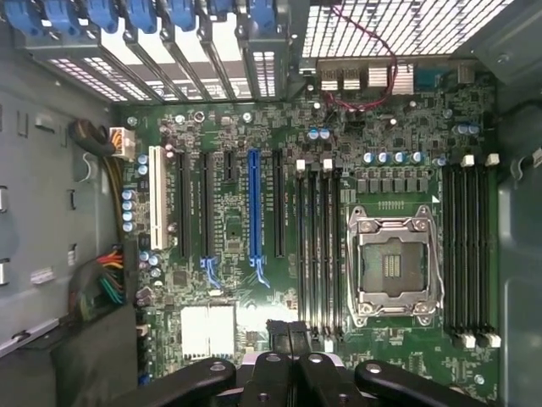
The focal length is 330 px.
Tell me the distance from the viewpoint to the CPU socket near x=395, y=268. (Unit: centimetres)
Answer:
28.3 centimetres
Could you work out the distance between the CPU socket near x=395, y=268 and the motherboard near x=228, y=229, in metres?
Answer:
0.146 metres
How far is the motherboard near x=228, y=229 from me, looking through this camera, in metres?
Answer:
0.289 metres
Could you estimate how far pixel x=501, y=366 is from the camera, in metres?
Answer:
0.282 metres
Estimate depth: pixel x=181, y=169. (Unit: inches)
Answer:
11.2 inches
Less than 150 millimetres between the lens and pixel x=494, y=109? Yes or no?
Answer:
no
